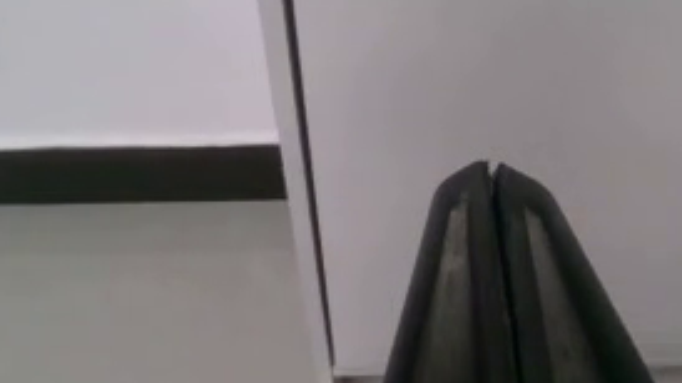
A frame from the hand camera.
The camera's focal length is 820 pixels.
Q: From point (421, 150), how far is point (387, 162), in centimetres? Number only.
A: 1.5
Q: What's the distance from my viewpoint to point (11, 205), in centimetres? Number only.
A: 68.6
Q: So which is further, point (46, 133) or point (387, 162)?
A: point (46, 133)
